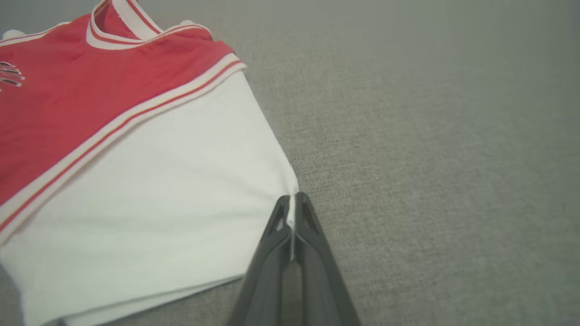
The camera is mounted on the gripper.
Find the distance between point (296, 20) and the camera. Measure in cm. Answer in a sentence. The depth of point (296, 20) is 20.0 centimeters.
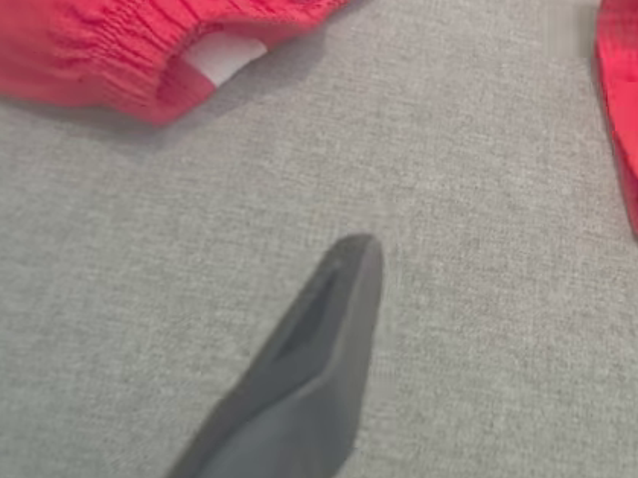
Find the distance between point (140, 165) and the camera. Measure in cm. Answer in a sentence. The depth of point (140, 165) is 22.0 centimeters.
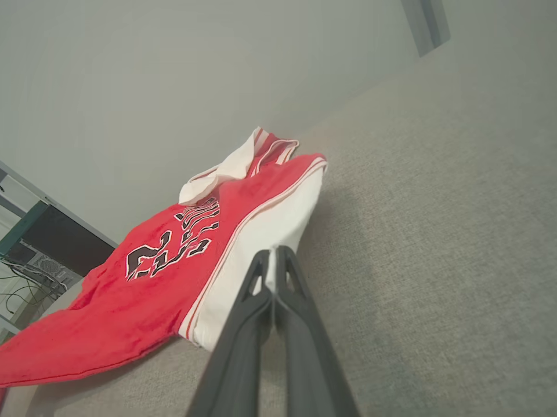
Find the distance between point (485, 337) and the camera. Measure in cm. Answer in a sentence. The depth of point (485, 337) is 11.8 centimeters.
